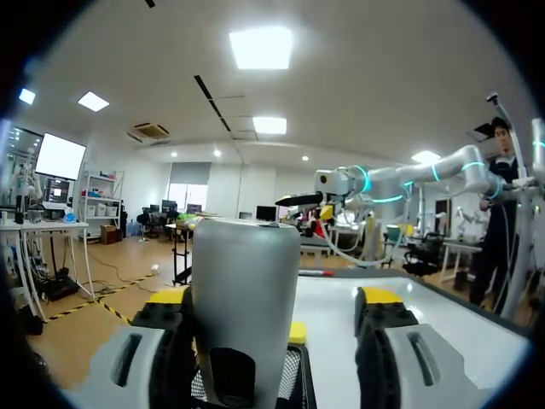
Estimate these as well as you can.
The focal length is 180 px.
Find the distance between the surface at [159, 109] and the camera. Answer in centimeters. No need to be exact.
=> 237cm
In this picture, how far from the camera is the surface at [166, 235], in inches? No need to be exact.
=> 181in
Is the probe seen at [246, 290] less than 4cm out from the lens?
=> no
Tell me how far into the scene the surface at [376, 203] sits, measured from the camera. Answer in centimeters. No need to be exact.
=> 50cm
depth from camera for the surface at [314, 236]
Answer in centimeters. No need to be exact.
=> 210cm
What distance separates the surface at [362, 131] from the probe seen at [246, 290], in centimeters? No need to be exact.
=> 360cm
